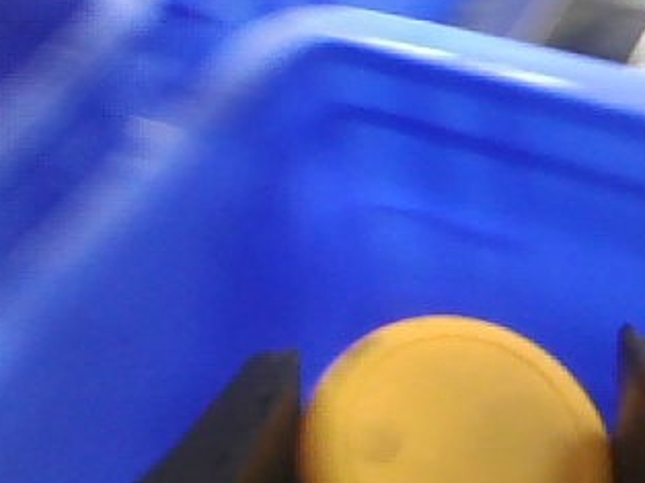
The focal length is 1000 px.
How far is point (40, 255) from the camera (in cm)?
25.8
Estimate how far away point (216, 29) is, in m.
0.37
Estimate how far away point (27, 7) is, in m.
0.36
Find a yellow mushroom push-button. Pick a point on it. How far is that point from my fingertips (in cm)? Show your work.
Where the fingertips would meet: pixel (459, 421), depth ≈ 11.7 cm
Yellow mushroom push-button: pixel (457, 477), depth ≈ 9.9 cm
Forward = object depth − fingertip depth = 9.9 − 11.7 = -1.8 cm
Right of the fingertips ≈ 0.0 cm
Down from the fingertips ≈ 0.0 cm
Total distance = √(forward² + right² + down²) = √((-1.8)² + 0.0² + 0.0²) = 1.8 cm
